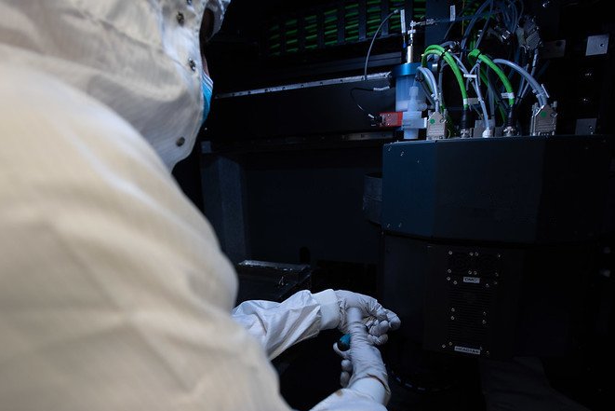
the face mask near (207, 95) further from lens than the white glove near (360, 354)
no

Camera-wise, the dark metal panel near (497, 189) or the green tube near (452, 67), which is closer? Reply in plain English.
Comparing the dark metal panel near (497, 189) and the green tube near (452, 67), the smaller distance from the camera belongs to the dark metal panel.

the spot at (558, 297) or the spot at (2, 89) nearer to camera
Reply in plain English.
Of the spot at (558, 297) and the spot at (2, 89), the shallower in depth is the spot at (2, 89).

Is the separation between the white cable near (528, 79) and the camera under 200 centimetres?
yes

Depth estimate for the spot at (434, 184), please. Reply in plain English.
Measured from the camera, the spot at (434, 184) is 88.0 centimetres away.

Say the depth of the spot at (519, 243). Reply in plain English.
Relative to the camera, the spot at (519, 243) sits at a depth of 86.9 centimetres.

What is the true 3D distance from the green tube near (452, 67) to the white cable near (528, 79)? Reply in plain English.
The straight-line distance between the green tube near (452, 67) and the white cable near (528, 79) is 16.8 centimetres.

